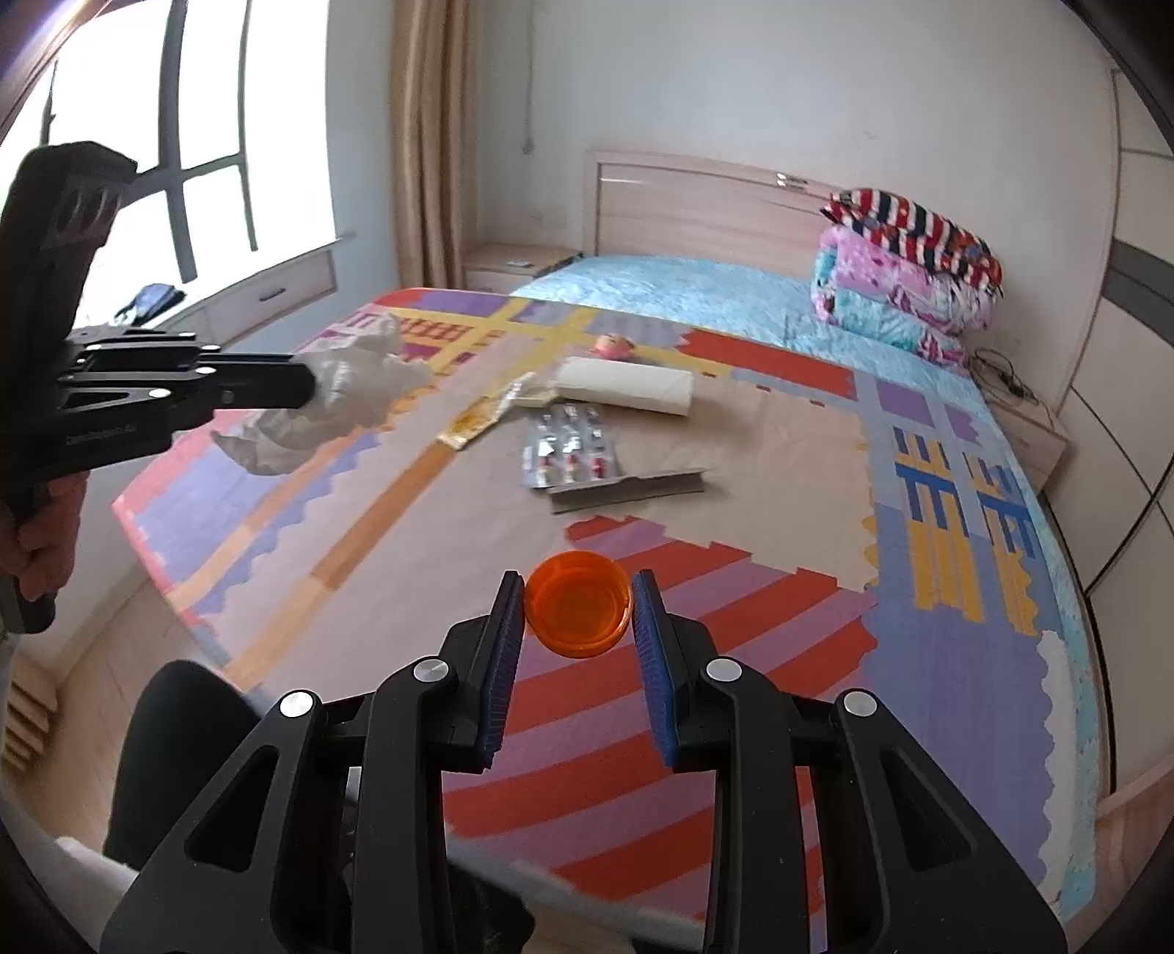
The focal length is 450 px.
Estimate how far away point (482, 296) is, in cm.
52.6
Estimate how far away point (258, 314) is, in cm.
118.4
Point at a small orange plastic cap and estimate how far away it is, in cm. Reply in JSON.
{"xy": [578, 613], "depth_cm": 12.3}
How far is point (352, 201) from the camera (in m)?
1.337
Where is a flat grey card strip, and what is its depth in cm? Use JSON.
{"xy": [632, 489], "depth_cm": 27.4}
